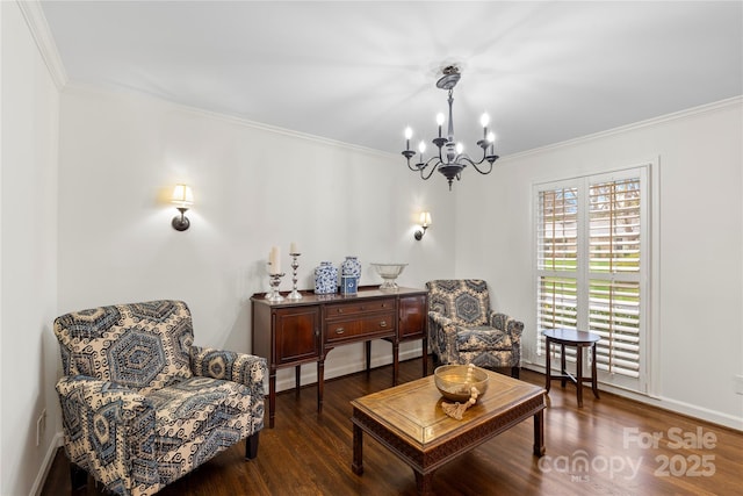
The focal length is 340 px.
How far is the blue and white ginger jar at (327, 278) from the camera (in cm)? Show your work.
Edges: (325, 261), (325, 294)
Real size ≈ 32.4 cm
Size in the image = 294 − 261 = 33 px
Distance = focal length × real size ÷ size in the image = 340 × 32.4 ÷ 33 = 333.8 cm
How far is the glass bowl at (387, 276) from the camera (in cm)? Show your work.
Edges: (371, 264), (407, 264)
Real size ≈ 38.4 cm
Size in the image = 407 − 371 = 36 px
Distance = focal length × real size ÷ size in the image = 340 × 38.4 ÷ 36 = 362.7 cm
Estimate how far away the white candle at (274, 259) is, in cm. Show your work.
Edges: (274, 246), (274, 274)
Real size ≈ 24.3 cm
Size in the image = 274 − 246 = 28 px
Distance = focal length × real size ÷ size in the image = 340 × 24.3 ÷ 28 = 295.1 cm
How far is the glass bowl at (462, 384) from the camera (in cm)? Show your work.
Edges: (434, 382), (488, 382)
Real size ≈ 32.5 cm
Size in the image = 488 − 434 = 54 px
Distance = focal length × real size ÷ size in the image = 340 × 32.5 ÷ 54 = 204.6 cm
